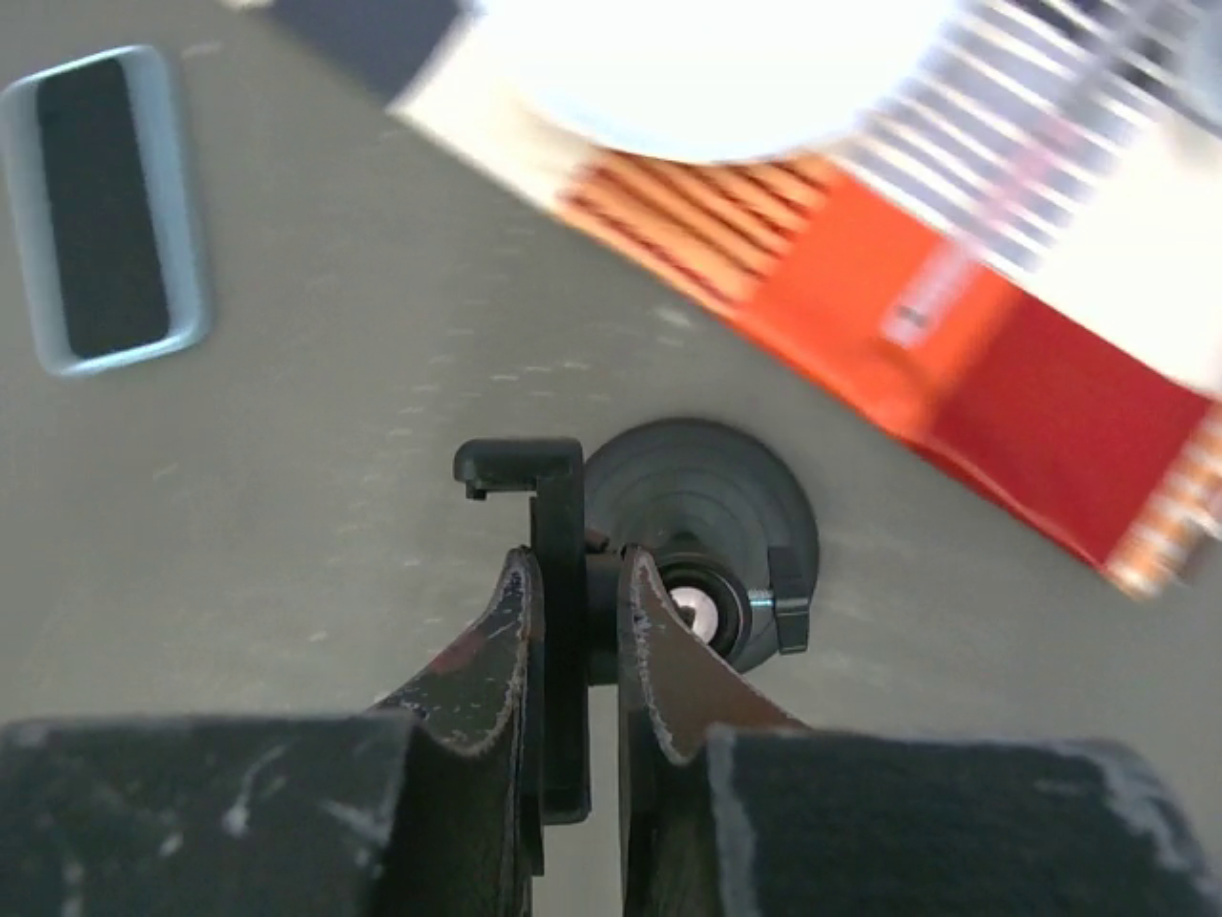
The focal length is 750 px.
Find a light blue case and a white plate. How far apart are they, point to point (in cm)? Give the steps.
Light blue case: pixel (149, 85), depth: about 37.0 cm
White plate: pixel (690, 81), depth: about 31.5 cm
Gap across the image: about 26.6 cm
Depth gap = 37.0 - 31.5 = 5.5 cm
Distance = sqrt(gap across the image^2 + depth gap^2) = sqrt(26.6^2 + 5.5^2) = 27.2 cm
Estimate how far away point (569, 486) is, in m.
0.141
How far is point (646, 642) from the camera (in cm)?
9.8
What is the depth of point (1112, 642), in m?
0.306
